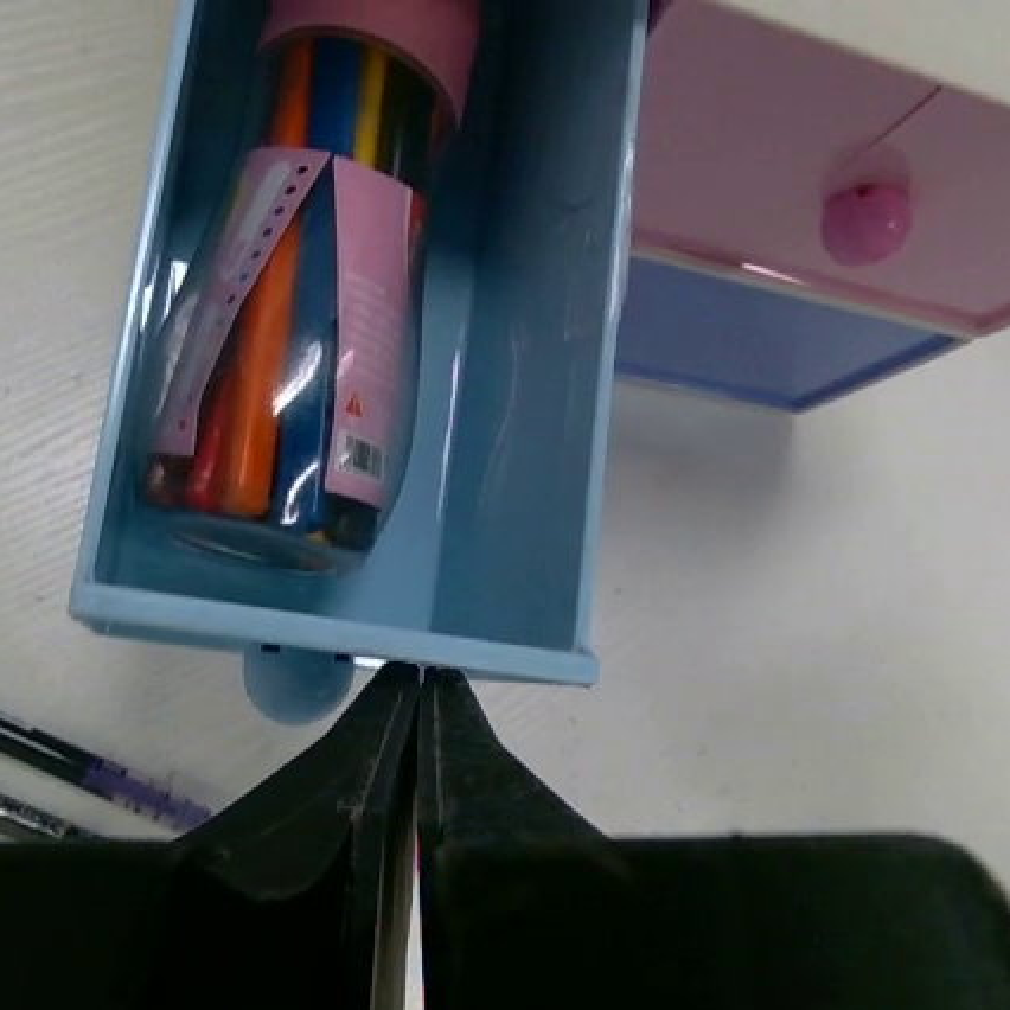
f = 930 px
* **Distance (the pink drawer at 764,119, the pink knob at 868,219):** 1.6 in
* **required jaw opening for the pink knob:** 0.7 in
